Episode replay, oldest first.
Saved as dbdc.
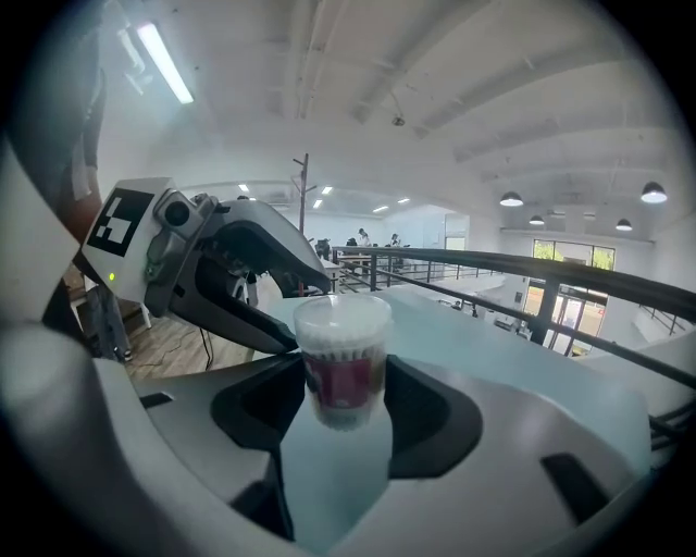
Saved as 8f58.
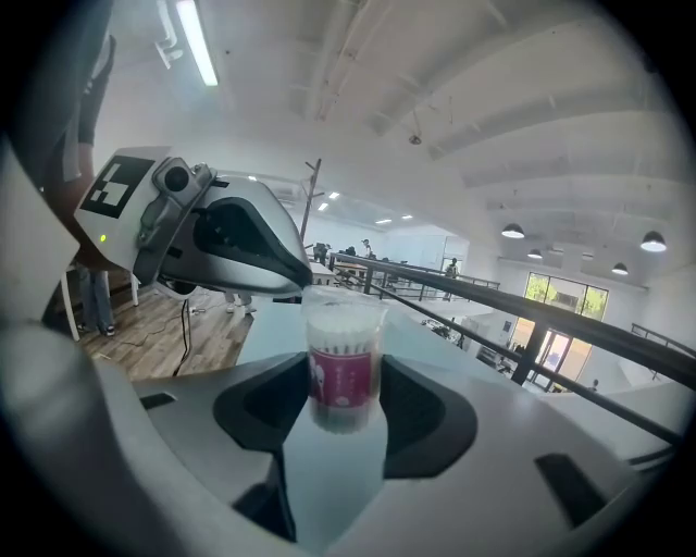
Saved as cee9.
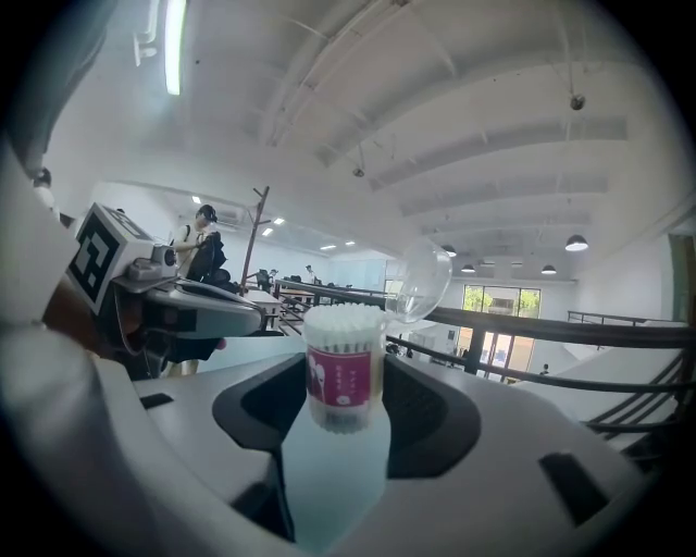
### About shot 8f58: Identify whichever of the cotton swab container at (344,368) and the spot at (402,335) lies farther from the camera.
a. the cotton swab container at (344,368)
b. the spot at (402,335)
b

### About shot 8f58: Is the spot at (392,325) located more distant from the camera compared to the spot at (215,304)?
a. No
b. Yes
a

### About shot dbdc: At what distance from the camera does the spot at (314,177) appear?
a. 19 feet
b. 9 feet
b

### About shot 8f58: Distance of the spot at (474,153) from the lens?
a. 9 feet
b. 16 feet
a

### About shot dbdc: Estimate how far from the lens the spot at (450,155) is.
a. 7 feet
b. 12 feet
b

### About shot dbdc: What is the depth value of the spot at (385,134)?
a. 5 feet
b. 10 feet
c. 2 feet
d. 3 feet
b

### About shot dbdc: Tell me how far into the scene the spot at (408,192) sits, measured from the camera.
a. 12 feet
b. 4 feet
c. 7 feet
a

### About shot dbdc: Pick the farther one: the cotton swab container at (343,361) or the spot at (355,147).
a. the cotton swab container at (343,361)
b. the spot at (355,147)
b

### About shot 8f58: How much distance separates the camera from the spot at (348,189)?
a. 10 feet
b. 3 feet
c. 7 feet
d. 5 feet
a

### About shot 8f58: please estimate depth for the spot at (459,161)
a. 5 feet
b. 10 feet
b

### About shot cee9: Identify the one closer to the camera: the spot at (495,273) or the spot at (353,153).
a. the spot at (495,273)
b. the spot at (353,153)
b

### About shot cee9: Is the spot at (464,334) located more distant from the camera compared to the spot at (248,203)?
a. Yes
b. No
a

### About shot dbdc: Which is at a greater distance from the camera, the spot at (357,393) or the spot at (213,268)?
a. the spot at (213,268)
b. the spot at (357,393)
a

